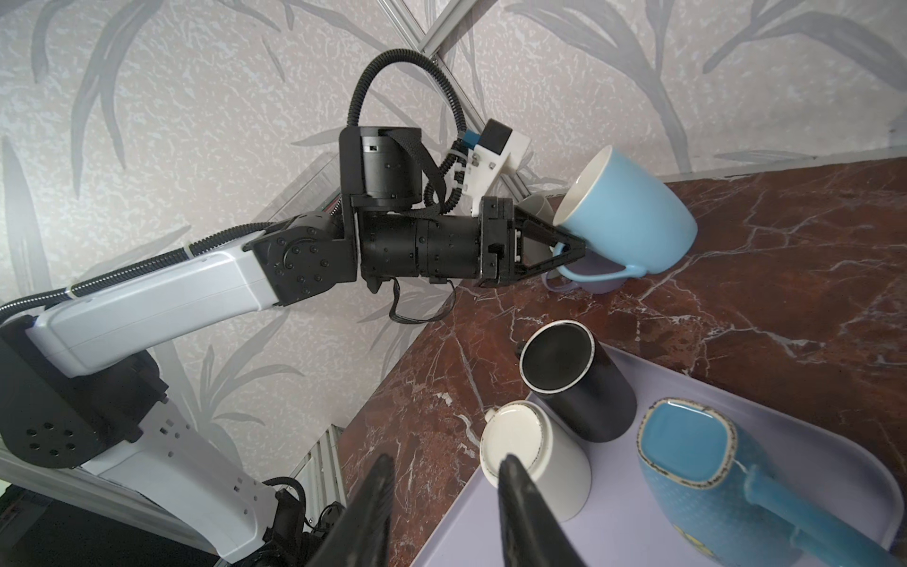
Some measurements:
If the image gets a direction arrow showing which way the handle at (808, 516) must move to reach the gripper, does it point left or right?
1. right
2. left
2

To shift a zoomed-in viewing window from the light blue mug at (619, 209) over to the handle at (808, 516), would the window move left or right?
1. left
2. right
2

